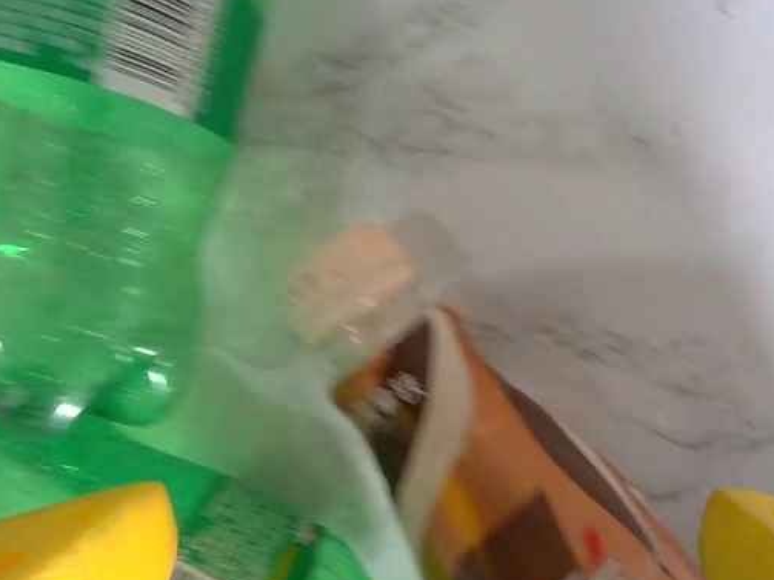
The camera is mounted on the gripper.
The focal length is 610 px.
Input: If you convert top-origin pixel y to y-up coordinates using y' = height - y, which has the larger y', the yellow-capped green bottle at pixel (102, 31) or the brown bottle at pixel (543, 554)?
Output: the yellow-capped green bottle
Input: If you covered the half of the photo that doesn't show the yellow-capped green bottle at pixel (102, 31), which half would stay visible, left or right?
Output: left
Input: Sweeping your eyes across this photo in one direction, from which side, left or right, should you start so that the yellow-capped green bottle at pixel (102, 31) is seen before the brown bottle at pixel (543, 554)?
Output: left
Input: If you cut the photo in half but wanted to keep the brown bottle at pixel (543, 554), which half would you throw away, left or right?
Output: left
